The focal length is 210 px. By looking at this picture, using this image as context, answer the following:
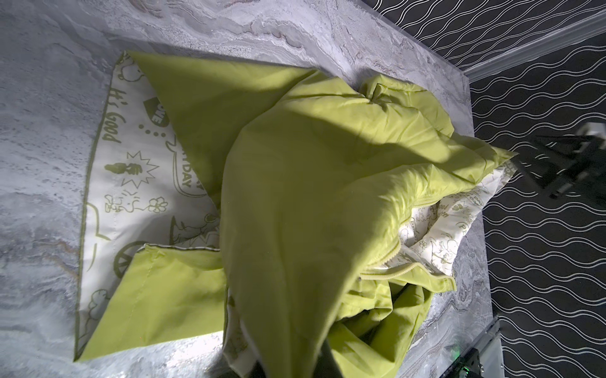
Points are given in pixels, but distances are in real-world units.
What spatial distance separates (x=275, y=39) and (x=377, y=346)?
39.5 centimetres

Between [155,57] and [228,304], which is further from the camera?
[155,57]

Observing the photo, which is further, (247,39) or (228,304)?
(247,39)

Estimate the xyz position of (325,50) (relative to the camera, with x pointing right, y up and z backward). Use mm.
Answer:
(43, 192, -341)

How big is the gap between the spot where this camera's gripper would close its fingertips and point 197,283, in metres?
0.16

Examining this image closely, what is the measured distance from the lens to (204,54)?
23.6 centimetres

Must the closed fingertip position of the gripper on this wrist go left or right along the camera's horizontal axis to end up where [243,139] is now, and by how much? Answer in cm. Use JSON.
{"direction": "left", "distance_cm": 5.6}

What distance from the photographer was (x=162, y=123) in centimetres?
20.8

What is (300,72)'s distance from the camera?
0.976ft

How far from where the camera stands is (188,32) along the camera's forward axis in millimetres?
229

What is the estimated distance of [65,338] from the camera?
16.2 centimetres

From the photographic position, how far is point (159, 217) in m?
0.20

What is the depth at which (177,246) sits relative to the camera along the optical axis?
0.658ft

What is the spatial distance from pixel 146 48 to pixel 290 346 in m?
0.26

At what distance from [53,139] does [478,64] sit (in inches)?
38.15

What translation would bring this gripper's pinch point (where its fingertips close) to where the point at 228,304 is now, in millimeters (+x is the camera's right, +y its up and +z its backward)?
(-32, -4, -3)

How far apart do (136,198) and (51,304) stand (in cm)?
8.8

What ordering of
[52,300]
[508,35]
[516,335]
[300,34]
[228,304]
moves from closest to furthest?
[228,304]
[52,300]
[300,34]
[508,35]
[516,335]

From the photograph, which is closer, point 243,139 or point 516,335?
point 243,139

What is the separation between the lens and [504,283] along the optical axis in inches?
25.49

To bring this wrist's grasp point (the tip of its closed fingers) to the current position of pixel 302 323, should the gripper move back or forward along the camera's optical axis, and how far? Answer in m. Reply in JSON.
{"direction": "back", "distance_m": 0.020}

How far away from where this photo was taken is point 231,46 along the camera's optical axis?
0.25 meters

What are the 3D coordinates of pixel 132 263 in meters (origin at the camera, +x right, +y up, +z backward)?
(-0.139, -0.067, -0.176)

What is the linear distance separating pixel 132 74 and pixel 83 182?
0.328ft

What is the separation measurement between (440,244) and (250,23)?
403 millimetres

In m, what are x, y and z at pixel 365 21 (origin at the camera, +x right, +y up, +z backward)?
(0.127, 0.279, -0.406)

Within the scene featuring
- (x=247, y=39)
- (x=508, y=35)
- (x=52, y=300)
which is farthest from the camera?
(x=508, y=35)
